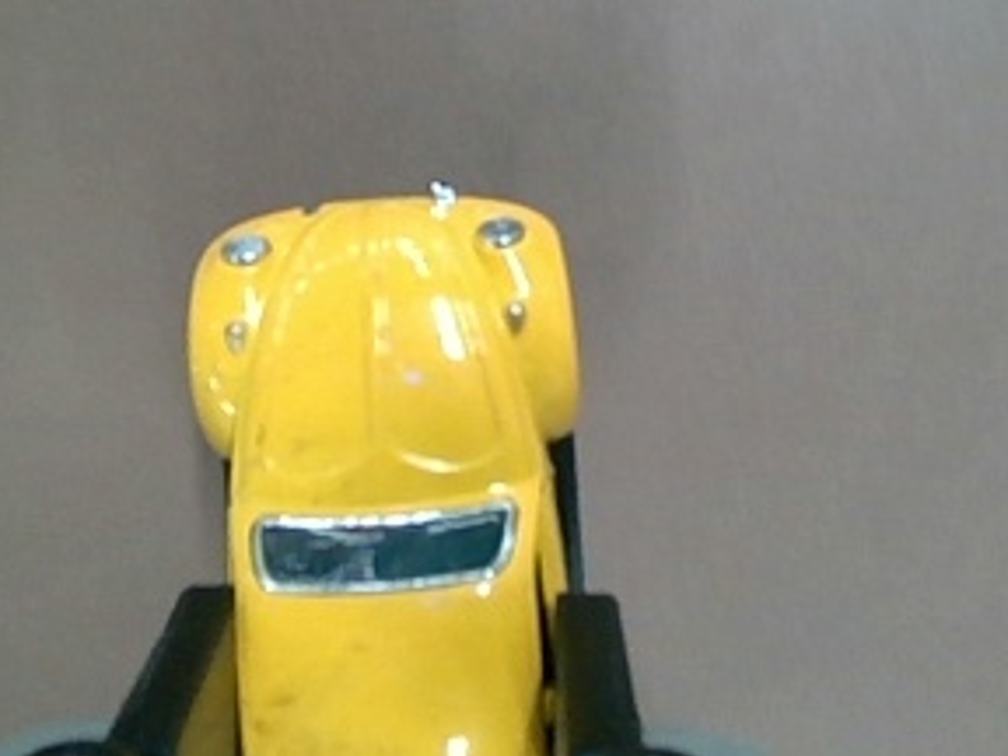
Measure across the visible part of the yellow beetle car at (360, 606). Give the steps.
Physical size ≈ 3.7 cm
Opposite edges: (236, 619), (563, 585)
Apparent size = √((563 − 236)² + (619 − 585)²) = 329 px
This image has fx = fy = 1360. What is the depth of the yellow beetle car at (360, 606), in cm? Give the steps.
Distance = focal length × physical size ÷ apparent size = 1360 × 3.7 ÷ 329 = 15.3 cm
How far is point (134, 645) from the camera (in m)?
0.20
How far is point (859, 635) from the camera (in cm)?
20.1
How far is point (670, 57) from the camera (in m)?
0.20
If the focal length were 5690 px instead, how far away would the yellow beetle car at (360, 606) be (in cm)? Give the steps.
Distance = focal length × physical size ÷ apparent size = 5690 × 3.7 ÷ 329 = 64.0 cm
